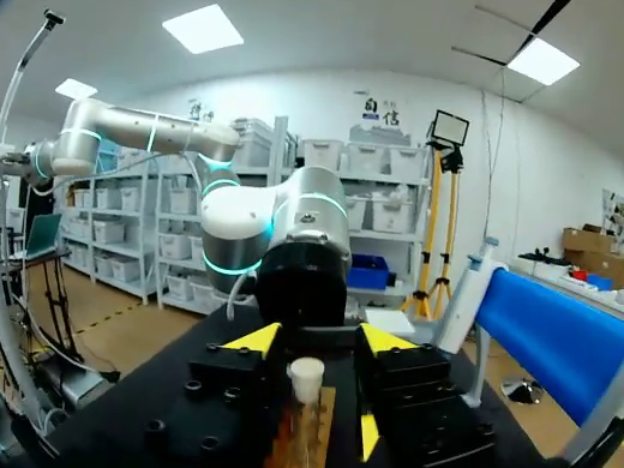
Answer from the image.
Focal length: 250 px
Query: How far off is the spot at pixel (403,253) from whoever took this picture in cm? Leave out the unit.
Result: 228
Query: 300 cm: is the spot at pixel (357,77) farther than that from the camera?
Result: No
Query: Which is closest to the camera between the spot at pixel (387,28) and the spot at pixel (443,84)?
Result: spot at pixel (387,28)
